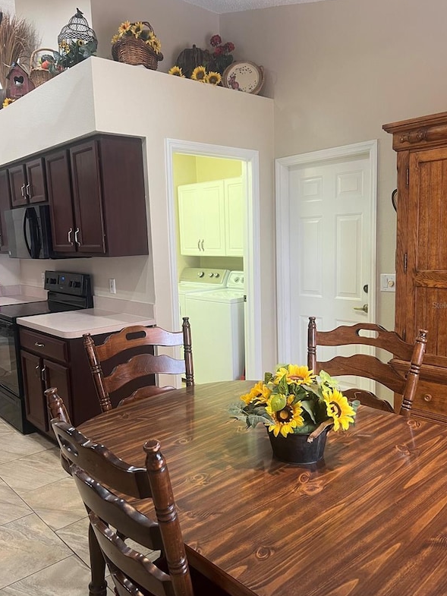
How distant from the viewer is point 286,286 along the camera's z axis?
12.9ft

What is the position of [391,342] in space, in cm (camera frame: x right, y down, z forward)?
(70, 19, 202)

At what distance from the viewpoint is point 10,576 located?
7.10 feet

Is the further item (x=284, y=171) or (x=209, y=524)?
(x=284, y=171)

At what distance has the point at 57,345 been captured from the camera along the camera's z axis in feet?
10.3

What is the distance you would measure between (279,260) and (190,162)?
6.78ft

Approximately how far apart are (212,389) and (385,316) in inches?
62.9

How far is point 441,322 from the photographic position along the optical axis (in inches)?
92.4

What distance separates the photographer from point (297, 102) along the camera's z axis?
365 cm

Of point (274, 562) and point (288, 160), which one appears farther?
point (288, 160)

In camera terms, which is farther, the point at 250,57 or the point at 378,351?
the point at 250,57

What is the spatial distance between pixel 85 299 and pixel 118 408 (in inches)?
89.2

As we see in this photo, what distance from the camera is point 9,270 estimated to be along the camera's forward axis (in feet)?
17.5

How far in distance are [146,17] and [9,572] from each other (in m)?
3.56

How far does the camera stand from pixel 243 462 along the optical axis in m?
1.39

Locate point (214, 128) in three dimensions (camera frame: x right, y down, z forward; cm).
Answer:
(-7, -122, 356)

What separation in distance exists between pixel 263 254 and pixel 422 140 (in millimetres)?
1753

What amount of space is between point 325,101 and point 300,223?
0.88 metres

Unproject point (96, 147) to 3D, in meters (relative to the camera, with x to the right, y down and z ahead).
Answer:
(-0.81, -0.95, 3.12)

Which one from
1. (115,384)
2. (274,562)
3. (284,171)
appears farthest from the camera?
(284,171)

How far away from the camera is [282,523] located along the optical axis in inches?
43.1

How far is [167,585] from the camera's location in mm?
965

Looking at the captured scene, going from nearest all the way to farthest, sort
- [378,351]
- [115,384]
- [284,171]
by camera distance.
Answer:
[115,384], [378,351], [284,171]
